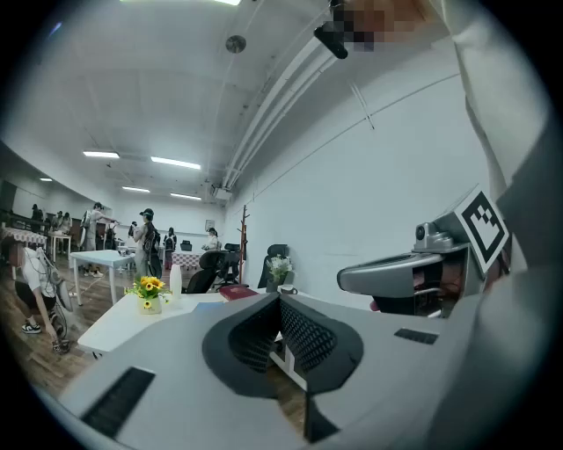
I'd like to know which is nearer the camera: the surface at [379, 123] or the surface at [237, 206].
=> It looks like the surface at [379, 123] is nearer.
How far from the camera would you say the surface at [193, 141] is?
=> 2.78 metres from the camera.
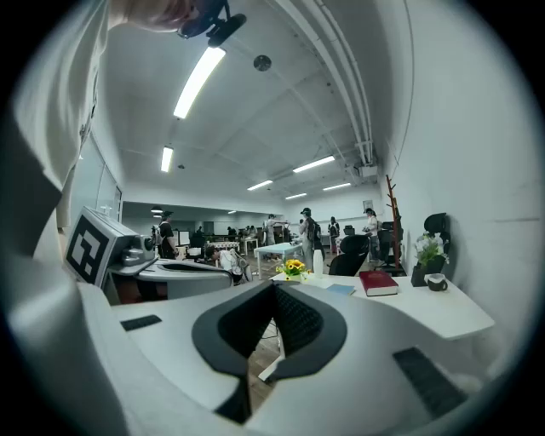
I'd like to know which is nearer the camera: the surface at [381, 285] or the surface at [290, 136].
=> It looks like the surface at [381, 285] is nearer.
How far from the camera would you say the surface at [283, 96] is?
=> 2.07 metres from the camera.
